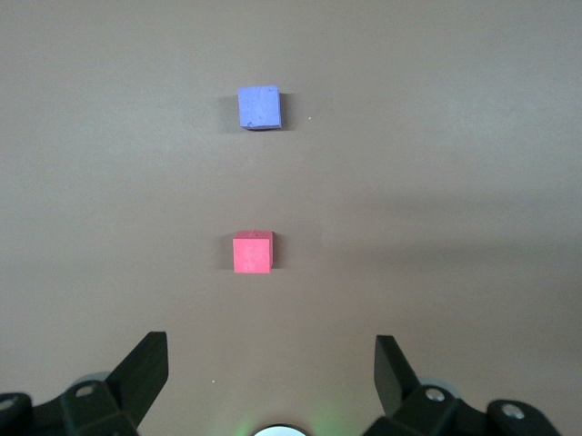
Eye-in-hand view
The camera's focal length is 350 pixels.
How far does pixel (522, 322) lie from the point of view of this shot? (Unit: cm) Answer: 65.5
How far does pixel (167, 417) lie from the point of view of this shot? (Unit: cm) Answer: 70.4
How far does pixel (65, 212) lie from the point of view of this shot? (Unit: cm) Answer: 63.2
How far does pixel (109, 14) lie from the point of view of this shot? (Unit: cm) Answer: 57.2
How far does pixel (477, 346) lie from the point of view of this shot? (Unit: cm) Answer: 66.5
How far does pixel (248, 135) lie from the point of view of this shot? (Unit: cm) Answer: 60.3
